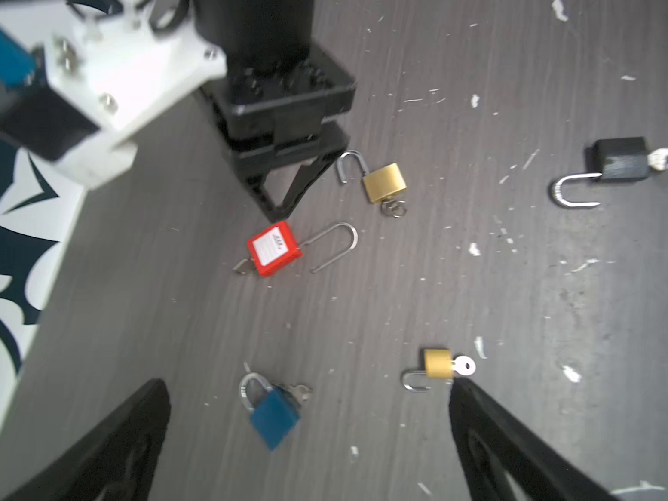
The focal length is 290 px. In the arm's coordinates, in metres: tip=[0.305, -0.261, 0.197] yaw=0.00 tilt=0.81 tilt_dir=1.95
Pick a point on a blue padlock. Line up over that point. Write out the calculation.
Blue padlock: at (274, 417)
Going straight down, the gripper lands at: (377, 347)
Error right in the picture ~ -0.095 m
Error up in the picture ~ -0.058 m
Picture right, in the arm's axes = (cos(yaw), sin(yaw)) = (cos(0.00), sin(0.00)) = (1.000, 0.000)
Picture up, in the arm's axes = (-sin(yaw), cos(yaw)) = (0.000, 1.000)
Move = error right * picture right + error up * picture up = -0.095 * (1.000, 0.000) + (-0.058) * (0.000, 1.000) = (-0.095, -0.058) m
New position = tip + move = (0.305, -0.261) + (-0.095, -0.058) = (0.210, -0.319) m
Length of the move = sqrt((-0.095)**2 + (-0.058)**2) = 0.111 m
Lined up before moving (within 0.02 m)? 0.111 >= 0.02, so no
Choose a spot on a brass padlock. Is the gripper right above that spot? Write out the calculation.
Brass padlock: at (383, 182)
Going straight down, the gripper lands at: (377, 347)
Error right in the picture ~ 0.017 m
Error up in the picture ~ 0.143 m
Picture right, in the arm's axes = (cos(yaw), sin(yaw)) = (cos(0.00), sin(0.00)) = (1.000, 0.000)
Picture up, in the arm's axes = (-sin(yaw), cos(yaw)) = (0.000, 1.000)
Move = error right * picture right + error up * picture up = 0.017 * (1.000, 0.000) + 0.143 * (0.000, 1.000) = (0.017, 0.143) m
New position = tip + move = (0.305, -0.261) + (0.017, 0.143) = (0.322, -0.118) m
Length of the move = sqrt(0.017**2 + 0.143**2) = 0.144 m
Lined up (within 0.02 m)? 0.144 >= 0.02, so no
